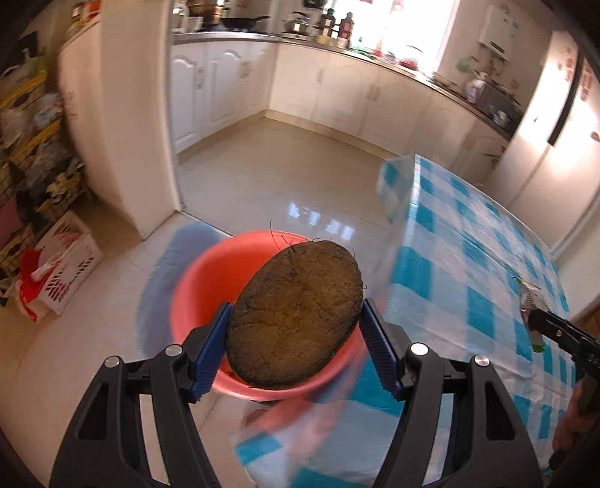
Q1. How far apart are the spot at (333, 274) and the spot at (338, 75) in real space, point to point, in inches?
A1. Approx. 72.4 inches

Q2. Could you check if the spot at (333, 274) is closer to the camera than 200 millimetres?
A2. Yes

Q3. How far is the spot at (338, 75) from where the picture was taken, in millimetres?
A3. Approx. 1380 millimetres

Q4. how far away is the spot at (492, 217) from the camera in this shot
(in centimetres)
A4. Approx. 37.1 centimetres

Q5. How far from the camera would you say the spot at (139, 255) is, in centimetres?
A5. Approx. 79.2 centimetres

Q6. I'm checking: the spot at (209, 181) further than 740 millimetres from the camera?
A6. Yes

